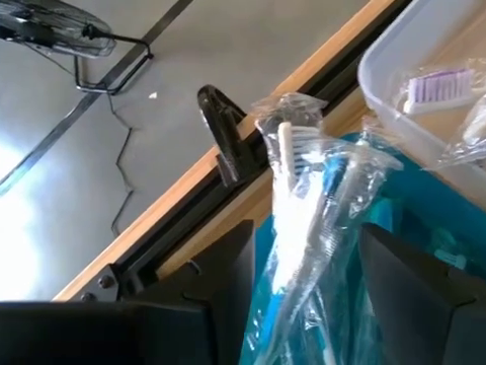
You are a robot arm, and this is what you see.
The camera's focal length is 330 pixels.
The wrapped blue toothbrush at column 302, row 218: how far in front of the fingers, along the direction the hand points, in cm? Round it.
2
